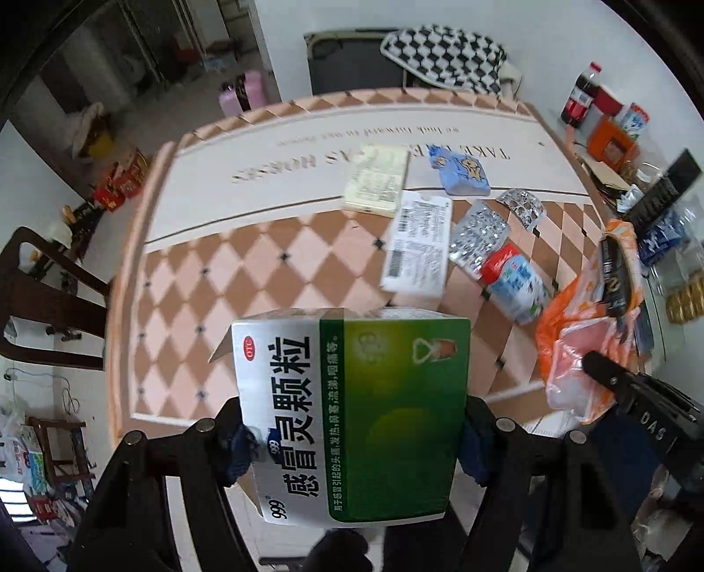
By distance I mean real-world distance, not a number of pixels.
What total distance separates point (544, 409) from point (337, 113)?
0.582 meters

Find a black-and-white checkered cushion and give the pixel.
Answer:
(445,55)

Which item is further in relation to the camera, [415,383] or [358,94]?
[358,94]

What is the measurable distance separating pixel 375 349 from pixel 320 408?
0.079ft

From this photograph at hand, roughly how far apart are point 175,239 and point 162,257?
0.036 meters

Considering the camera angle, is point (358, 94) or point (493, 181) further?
point (358, 94)

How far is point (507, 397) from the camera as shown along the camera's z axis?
0.258 meters

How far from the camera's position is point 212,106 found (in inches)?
67.26

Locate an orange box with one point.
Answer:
(612, 143)

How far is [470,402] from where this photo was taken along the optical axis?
0.275ft

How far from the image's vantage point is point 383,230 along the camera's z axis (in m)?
0.334

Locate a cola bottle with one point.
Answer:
(582,95)

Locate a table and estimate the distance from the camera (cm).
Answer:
(273, 282), 31.9 cm

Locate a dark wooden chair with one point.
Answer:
(40, 299)

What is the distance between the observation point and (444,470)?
7.6 centimetres

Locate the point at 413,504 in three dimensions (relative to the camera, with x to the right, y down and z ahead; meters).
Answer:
(0.021, 0.074, 0.075)

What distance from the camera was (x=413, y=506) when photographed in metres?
0.074

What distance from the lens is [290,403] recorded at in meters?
0.076

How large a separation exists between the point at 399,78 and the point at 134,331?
3.941ft

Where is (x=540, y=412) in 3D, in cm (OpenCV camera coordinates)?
(22.5, 13.6, 24.7)

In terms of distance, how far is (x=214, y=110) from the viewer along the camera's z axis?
1.677 m

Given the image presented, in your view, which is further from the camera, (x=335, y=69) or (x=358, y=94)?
(x=335, y=69)
